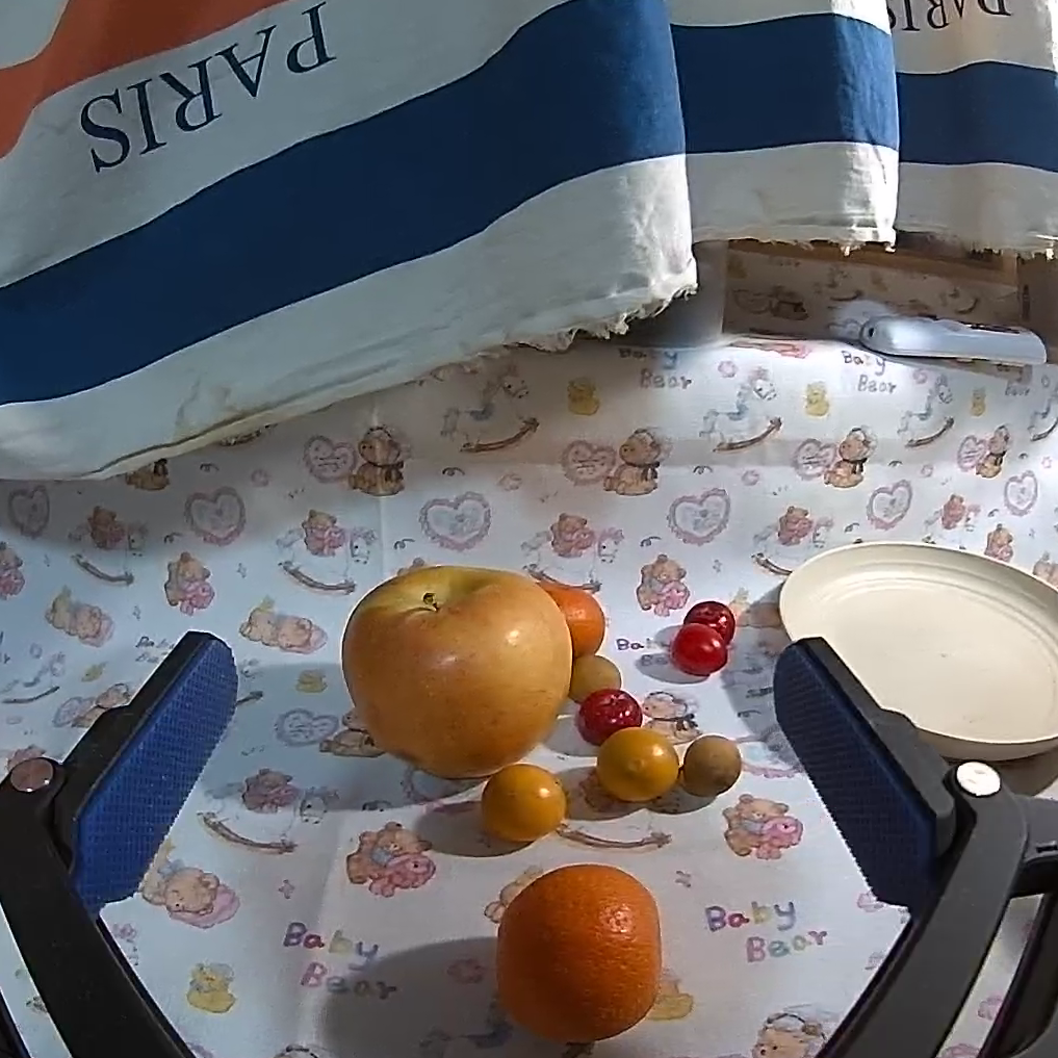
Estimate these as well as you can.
- how wide the big yellow apple at (454, 657) is?
- Around 7.9 cm, I'd say.
- What distance separates the large orange at (587, 629) from the camera?
- The camera is 27.8 cm from the large orange at (587, 629).
- What's the depth of the big yellow apple at (454, 657) in this frame?
- Looks like 19.4 cm.
